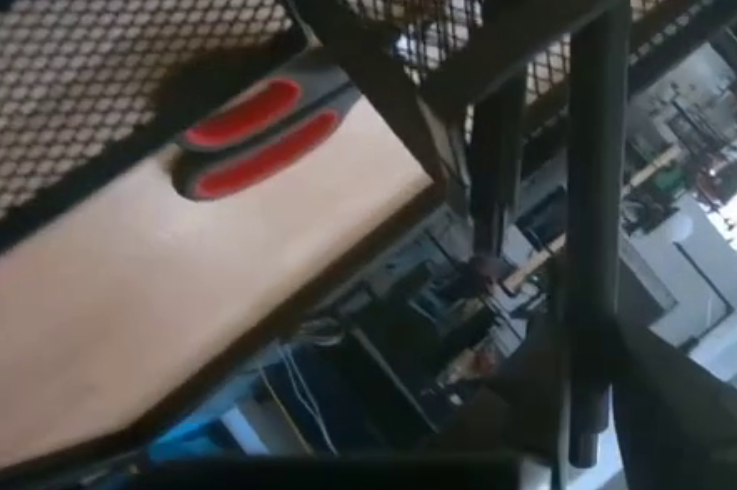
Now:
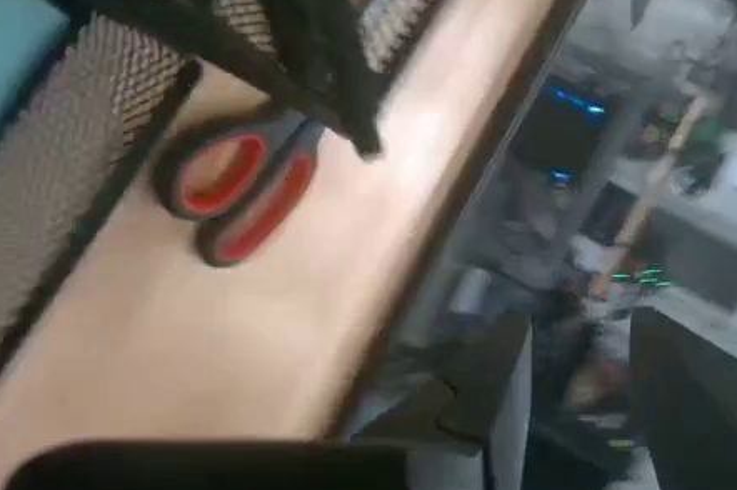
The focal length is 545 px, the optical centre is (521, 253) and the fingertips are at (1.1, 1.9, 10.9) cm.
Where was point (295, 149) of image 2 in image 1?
[327, 105]
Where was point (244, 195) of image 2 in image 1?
[252, 137]
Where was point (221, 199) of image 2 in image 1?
[223, 135]
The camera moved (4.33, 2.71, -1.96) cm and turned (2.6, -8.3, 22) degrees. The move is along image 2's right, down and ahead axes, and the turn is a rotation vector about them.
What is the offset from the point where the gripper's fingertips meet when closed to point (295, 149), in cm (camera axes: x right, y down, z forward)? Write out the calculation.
In image 1: (327, 105)
Lens distortion: small
Corrected for the turn = (327, 105) rotated by (-2.6, 8.3, -22) degrees = (378, 201)
Disparity in x = 378 − 295 = 83 px
Pixels from centre = 378 − 521 = -143 px
Depth = (focal length × move right − pixels from centre × move ahead) ÷ disparity = (545 × 4.33 − (-143) × (-1.96)) ÷ 83 = (2359.85 − 280.28) ÷ 83 = 2079.57 ÷ 83 = 25.1 cm
Right of the camera = (x − centre x) × depth ÷ focal length = (295 − 521) × 25.1 ÷ 545 = -10.4 cm
Down from the camera = (y − centre y) × depth ÷ focal length = (149 − 253) × 25.1 ÷ 545 = -4.8 cm
From the fingertips = (right, down, depth) − fingertips = (-10.4, -4.8, 25.1) − (1.1, 1.9, 10.9) = (-11.5, -6.7, 14.2) cm
Is that point where the fingertips would close? no
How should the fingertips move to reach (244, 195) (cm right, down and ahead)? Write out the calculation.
In image 1: (252, 137)
Lens distortion: small
Corrected for the turn = (252, 137) rotated by (-2.6, 8.3, -22) degrees = (326, 256)
Disparity in x = 326 − 244 = 82 px
Pixels from centre = 326 − 521 = -195 px
Depth = (focal length × move right − pixels from centre × move ahead) ÷ disparity = (545 × 4.33 − (-195) × (-1.96)) ÷ 82 = (2359.85 − 382.2) ÷ 82 = 1977.65 ÷ 82 = 24.1 cm
Right of the camera ≈ -12.4 cm
Down from the camera ≈ -2.6 cm
From the fingertips = (right, down, depth) − fingertips = (-12.4, -2.6, 24.1) − (1.1, 1.9, 10.9) = (-13.5, -4.5, 13.2) cm
Is that point where the fingertips would close? no
